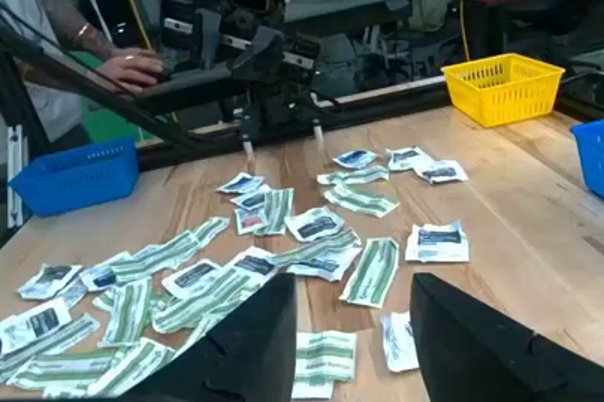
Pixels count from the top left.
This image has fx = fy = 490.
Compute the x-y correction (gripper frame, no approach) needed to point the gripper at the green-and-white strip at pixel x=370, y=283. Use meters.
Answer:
The gripper should go 0.034 m to the right and 0.130 m down.
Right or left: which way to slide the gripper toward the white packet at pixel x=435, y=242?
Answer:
I'm going with right.
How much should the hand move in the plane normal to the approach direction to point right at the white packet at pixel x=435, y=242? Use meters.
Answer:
To center the white packet at pixel x=435, y=242 on the tool axis, the gripper moves 0.093 m to the right and 0.114 m down.
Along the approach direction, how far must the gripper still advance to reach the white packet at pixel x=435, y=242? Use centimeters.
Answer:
Around 27.7 cm to go.
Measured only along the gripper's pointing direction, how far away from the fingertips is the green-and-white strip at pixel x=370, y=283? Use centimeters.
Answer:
23.7 cm forward.
